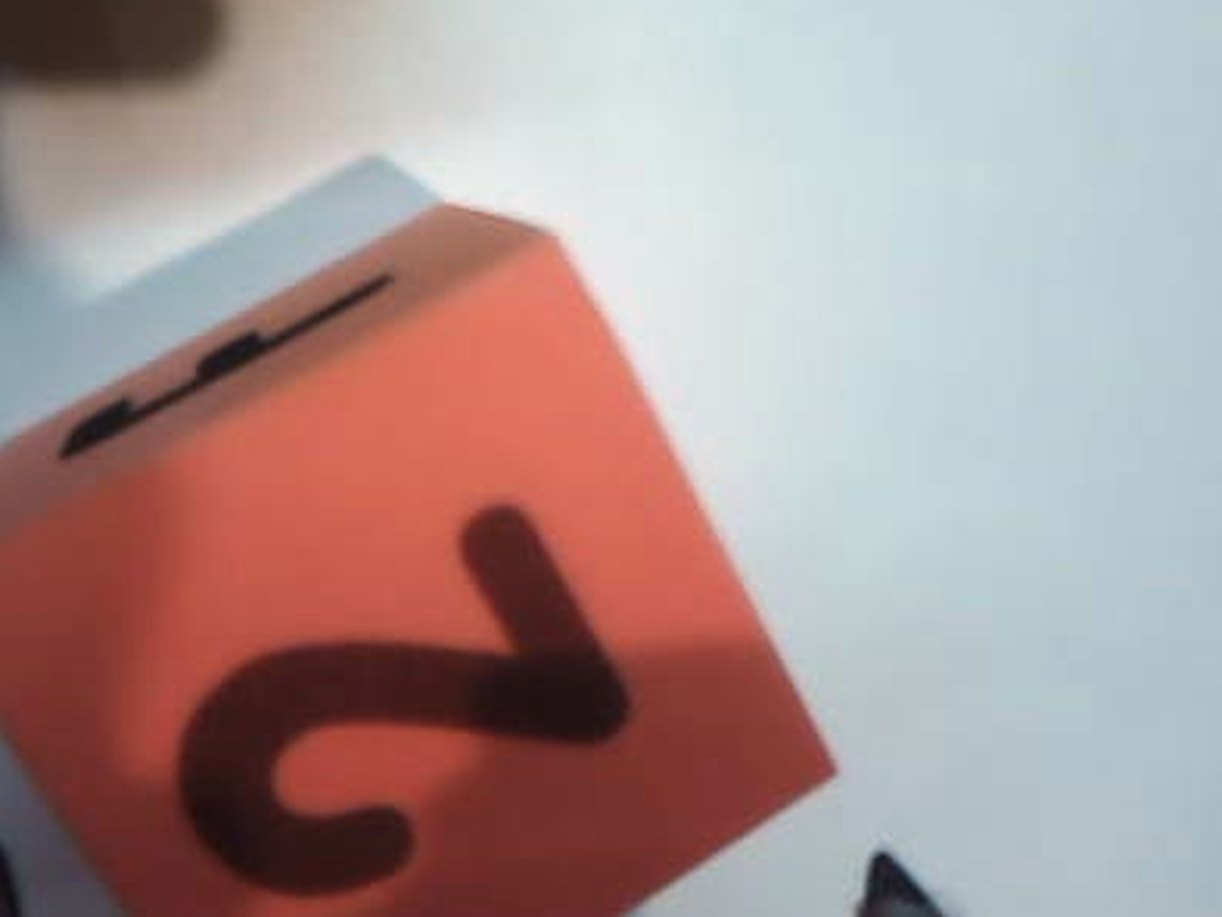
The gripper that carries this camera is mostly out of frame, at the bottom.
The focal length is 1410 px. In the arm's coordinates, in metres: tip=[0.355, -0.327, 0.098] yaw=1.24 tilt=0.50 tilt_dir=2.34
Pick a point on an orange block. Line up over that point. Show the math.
Orange block: at (352, 617)
Going straight down, the gripper lands at: (414, 850)
Error right in the picture ≈ -0.005 m
Error up in the picture ≈ 0.018 m
Picture right, in the arm's axes = (cos(yaw), sin(yaw)) = (cos(1.24), sin(1.24)) = (0.325, 0.946)
Picture up, in the arm's axes = (-sin(yaw), cos(yaw)) = (-0.946, 0.325)
Move = error right * picture right + error up * picture up = -0.005 * (0.325, 0.946) + 0.018 * (-0.946, 0.325) = (-0.019, 0.001) m
Target = tip + move = (0.355, -0.327) + (-0.019, 0.001) = (0.336, -0.326) m
Length of the move = sqrt((-0.019)^2 + 0.001^2) = 0.019 m
Lined up to begin with (within 0.02 m)? 0.019 < 0.02, so yes
